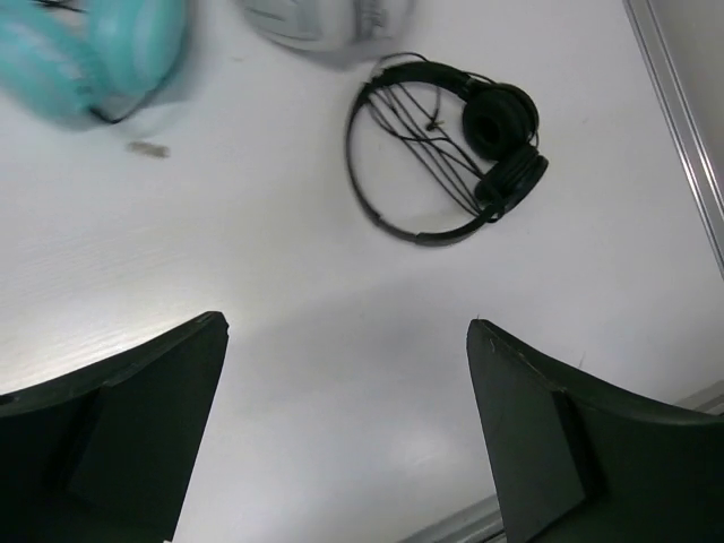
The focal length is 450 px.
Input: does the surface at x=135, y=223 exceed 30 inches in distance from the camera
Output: No.
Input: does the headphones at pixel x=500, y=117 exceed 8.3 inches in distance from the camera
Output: Yes.
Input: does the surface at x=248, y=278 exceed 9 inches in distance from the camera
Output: Yes.
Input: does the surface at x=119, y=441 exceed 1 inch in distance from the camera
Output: Yes.
